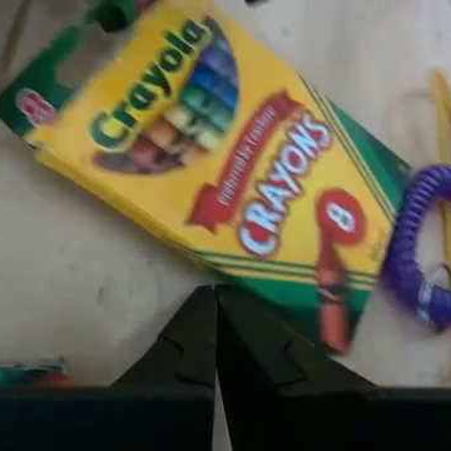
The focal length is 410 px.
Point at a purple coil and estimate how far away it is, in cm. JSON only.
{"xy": [447, 307], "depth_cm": 12.0}
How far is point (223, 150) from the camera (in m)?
0.106
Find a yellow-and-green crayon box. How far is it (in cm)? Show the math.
Position in the image: (197, 135)
Edges: (56, 37), (384, 252)
Span in the image = √((384 - 56)² + (252 - 37)²) = 392 px
Actual span ≈ 11.0 cm
Depth = focal length × actual span / span in the image = 410 × 11.0 / 392 = 11.5 cm
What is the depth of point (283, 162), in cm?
11.1
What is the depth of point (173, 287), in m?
0.107
